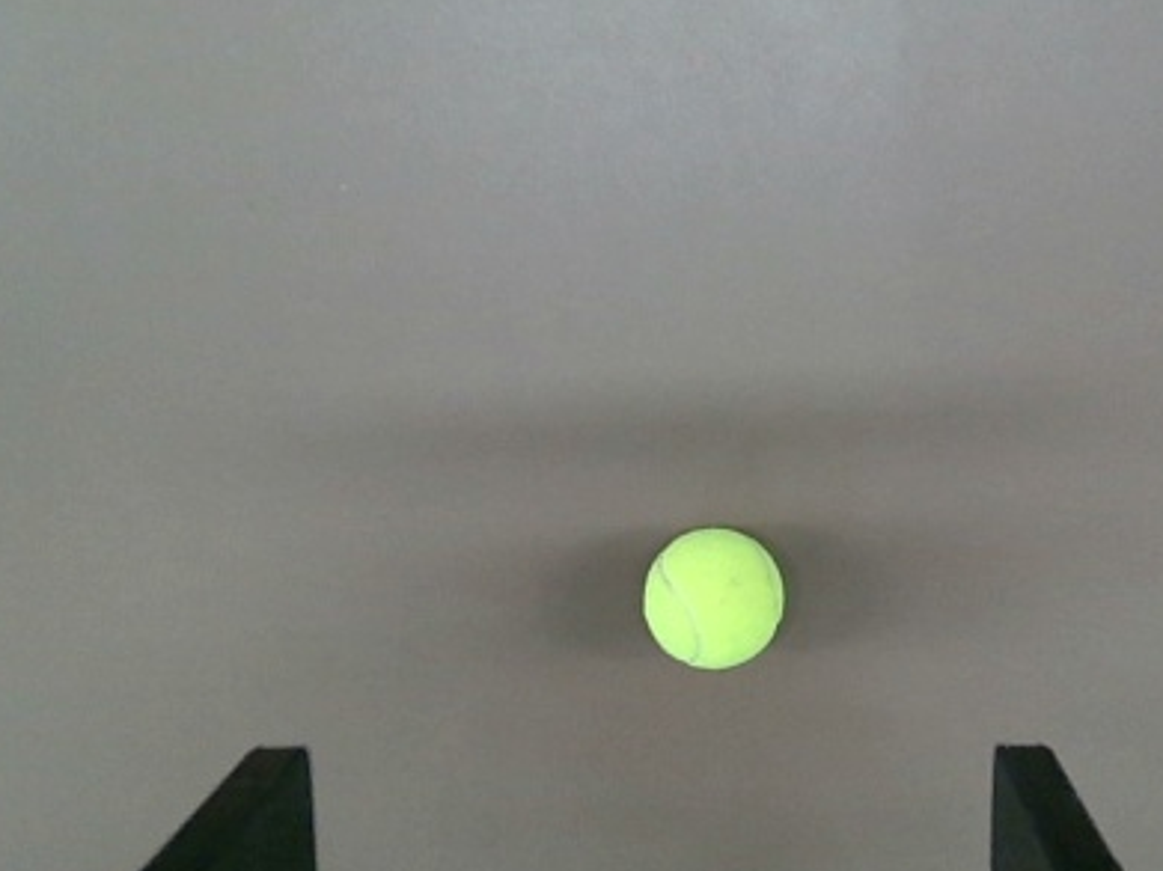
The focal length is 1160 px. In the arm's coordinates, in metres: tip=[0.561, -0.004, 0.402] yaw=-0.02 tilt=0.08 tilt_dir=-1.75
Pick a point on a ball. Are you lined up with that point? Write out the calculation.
Ball: pixel (715, 590)
Spot straight below the gripper: (718, 330)
Error right in the picture ≈ -0.003 m
Error up in the picture ≈ -0.109 m
Picture right, in the arm's axes = (cos(yaw), sin(yaw)) = (cos(-0.02), sin(-0.02)) = (1.000, -0.020)
Picture up, in the arm's axes = (-sin(yaw), cos(yaw)) = (0.020, 1.000)
Move = error right × picture right + error up × picture up = -0.003 × (1.000, -0.020) + (-0.109) × (0.020, 1.000) = (-0.005, -0.109) m
New position = tip + move = (0.561, -0.004) + (-0.005, -0.109) = (0.556, -0.113) m
Length of the move = √((-0.005)² + (-0.109)²) = 0.109 m
Lined up (within 0.02 m)? 0.109 ≥ 0.02, so no
